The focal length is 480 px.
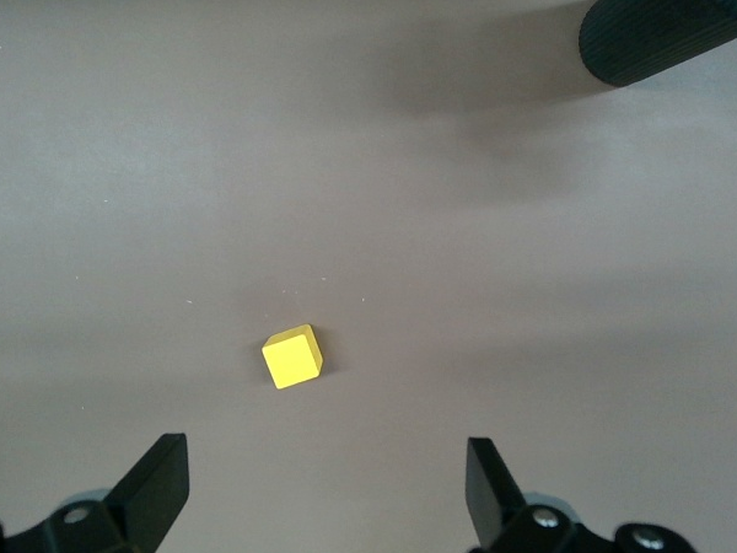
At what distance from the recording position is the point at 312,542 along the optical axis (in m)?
0.593

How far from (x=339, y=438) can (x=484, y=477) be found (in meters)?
0.474

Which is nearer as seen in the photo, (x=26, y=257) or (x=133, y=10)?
(x=133, y=10)

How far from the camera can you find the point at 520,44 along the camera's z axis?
1.675ft

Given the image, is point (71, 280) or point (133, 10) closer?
point (133, 10)

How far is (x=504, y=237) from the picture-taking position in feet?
1.771

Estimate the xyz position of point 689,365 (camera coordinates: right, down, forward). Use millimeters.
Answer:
(381, 106, 563)

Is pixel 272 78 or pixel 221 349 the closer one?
pixel 272 78

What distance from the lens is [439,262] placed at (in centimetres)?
54.3

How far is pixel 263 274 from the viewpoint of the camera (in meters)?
0.544

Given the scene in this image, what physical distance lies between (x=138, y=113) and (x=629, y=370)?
2.084 ft

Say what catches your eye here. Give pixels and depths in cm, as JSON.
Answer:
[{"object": "block", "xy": [292, 356], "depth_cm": 49.6}]

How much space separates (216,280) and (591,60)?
47.2cm

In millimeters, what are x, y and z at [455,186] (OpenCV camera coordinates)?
(96, -101, 531)

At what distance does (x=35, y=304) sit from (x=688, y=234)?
2.488 ft

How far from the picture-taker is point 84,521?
10.3 cm

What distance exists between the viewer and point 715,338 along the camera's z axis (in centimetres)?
55.9

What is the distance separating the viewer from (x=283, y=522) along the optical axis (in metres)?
0.588
